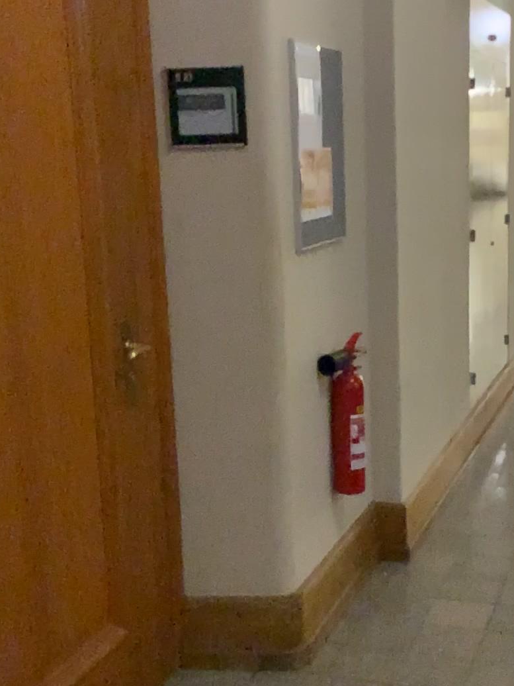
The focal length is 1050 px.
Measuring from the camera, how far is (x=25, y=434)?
2.40m

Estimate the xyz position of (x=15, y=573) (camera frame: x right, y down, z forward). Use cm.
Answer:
(-53, 51, 237)

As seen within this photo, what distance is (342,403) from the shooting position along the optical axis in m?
3.37

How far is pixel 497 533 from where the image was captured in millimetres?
4082

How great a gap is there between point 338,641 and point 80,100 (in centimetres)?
179

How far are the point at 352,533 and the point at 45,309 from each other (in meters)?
1.55

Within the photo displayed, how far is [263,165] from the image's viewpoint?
2.89 metres

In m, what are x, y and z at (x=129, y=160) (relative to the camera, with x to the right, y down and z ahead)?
(-0.33, -0.48, 2.80)

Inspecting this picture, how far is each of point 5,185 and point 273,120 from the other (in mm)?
880

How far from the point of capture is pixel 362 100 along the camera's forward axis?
11.9ft

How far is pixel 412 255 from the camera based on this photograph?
393cm

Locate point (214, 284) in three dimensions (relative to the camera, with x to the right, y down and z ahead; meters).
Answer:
(-0.12, -0.16, 2.97)

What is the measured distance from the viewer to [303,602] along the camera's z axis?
319 cm

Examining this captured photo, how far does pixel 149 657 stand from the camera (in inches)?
117

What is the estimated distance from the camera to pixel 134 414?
2828 mm
